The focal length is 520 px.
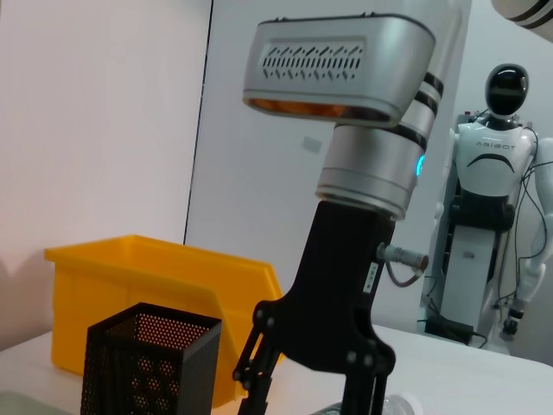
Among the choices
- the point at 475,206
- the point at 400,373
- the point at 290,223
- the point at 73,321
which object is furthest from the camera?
the point at 475,206

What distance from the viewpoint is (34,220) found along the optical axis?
0.587m

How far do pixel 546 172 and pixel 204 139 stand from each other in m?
1.775

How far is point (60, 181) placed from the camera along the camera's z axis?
0.614 m

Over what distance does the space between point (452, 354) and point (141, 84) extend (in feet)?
1.846

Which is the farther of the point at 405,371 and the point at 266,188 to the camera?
the point at 266,188

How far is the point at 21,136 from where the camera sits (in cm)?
54.9

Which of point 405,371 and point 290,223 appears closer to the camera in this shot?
point 405,371

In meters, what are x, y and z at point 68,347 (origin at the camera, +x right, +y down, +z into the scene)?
(-0.197, 0.135, 0.518)

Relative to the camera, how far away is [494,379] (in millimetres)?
651

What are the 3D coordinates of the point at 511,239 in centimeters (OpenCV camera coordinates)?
(109.6, 13.3, 241.6)

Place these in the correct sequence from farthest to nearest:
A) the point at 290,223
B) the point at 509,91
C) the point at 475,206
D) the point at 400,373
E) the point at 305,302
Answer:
the point at 475,206
the point at 509,91
the point at 290,223
the point at 400,373
the point at 305,302

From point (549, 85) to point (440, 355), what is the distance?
2.214 m

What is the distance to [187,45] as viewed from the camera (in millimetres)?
820

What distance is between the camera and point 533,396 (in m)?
0.618

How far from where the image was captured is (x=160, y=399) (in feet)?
1.146

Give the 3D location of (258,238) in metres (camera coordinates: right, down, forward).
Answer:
(-0.020, 0.047, 0.879)

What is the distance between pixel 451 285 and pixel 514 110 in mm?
856

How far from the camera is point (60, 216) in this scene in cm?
62.4

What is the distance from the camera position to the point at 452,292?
2.480 meters

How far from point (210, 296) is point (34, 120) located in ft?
0.932

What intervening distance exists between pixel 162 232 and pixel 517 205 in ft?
6.339

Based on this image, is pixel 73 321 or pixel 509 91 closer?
pixel 73 321
